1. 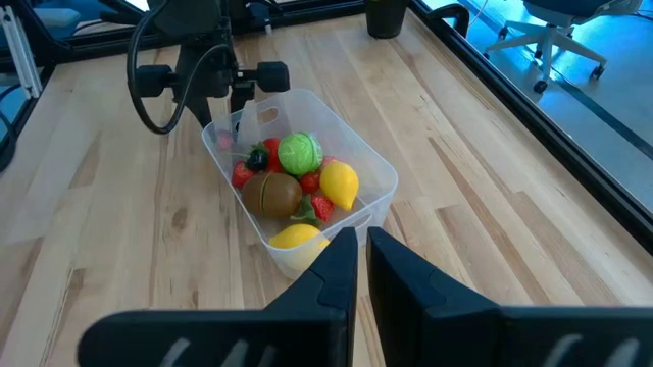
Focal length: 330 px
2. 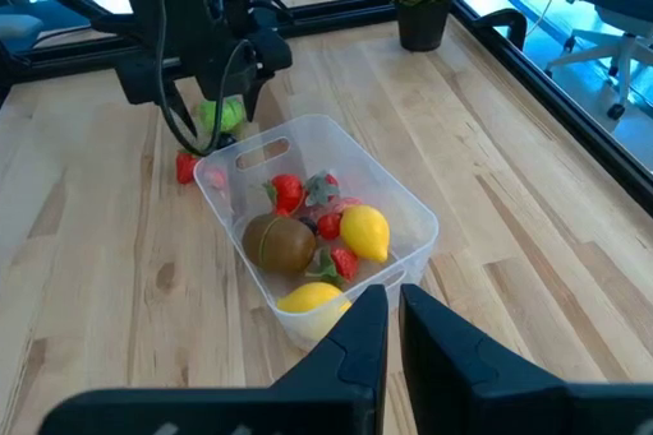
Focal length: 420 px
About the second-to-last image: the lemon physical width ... 1.6 inches.
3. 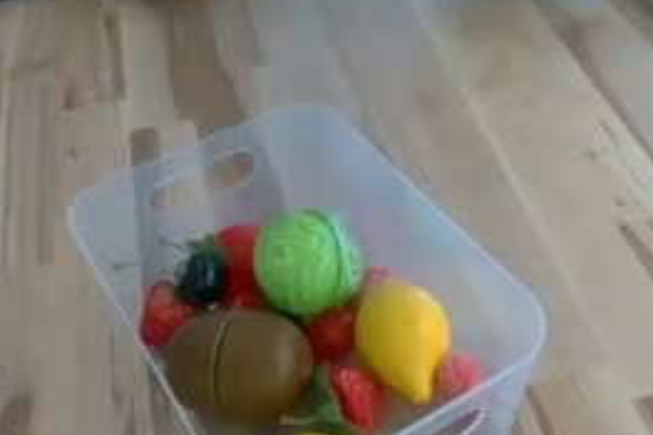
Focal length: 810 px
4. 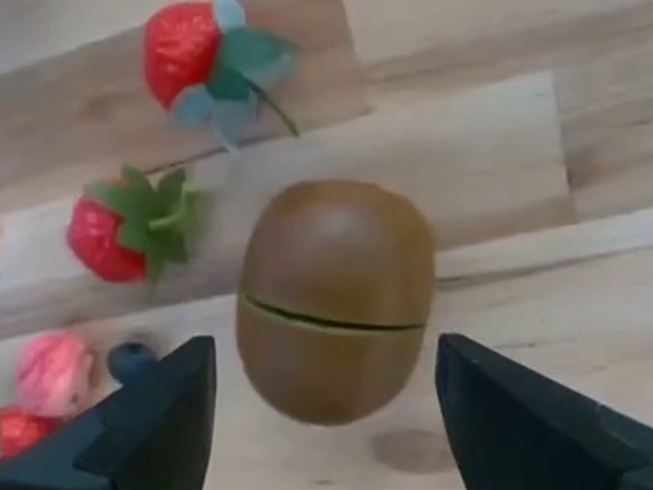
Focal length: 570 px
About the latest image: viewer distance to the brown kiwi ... 5.3 inches.
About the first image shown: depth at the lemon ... 12.9 inches.
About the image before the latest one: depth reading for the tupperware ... 15.2 inches.
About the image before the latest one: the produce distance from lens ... 14.1 inches.
